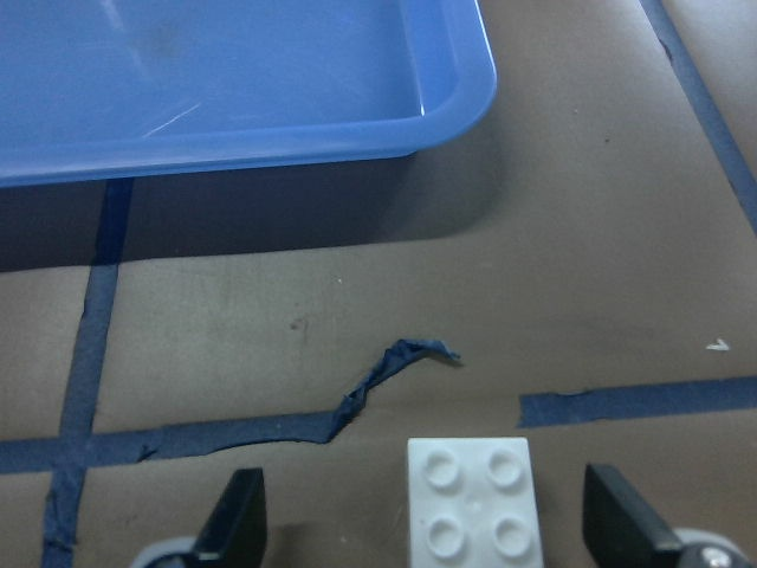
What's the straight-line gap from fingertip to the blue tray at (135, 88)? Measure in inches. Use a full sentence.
The Euclidean distance from the gripper fingertips to the blue tray at (135, 88) is 7.9 in.
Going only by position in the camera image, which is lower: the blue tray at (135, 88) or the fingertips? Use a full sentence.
In the camera image, the fingertips appear lower than the blue tray at (135, 88).
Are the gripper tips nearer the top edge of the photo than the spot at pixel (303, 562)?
Yes.
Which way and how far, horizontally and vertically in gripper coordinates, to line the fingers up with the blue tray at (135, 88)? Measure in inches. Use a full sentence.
Move the gripper 4.7 in to the left and 5.3 in up.
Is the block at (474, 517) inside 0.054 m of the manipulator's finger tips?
yes
